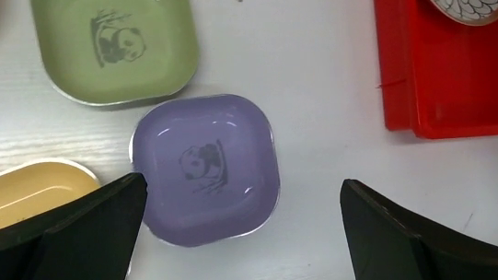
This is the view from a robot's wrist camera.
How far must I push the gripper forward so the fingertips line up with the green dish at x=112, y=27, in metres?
0.240 metres
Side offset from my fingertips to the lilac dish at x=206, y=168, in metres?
0.048 metres left
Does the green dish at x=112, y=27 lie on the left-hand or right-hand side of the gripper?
left
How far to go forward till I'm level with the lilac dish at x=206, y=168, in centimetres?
14.4 centimetres
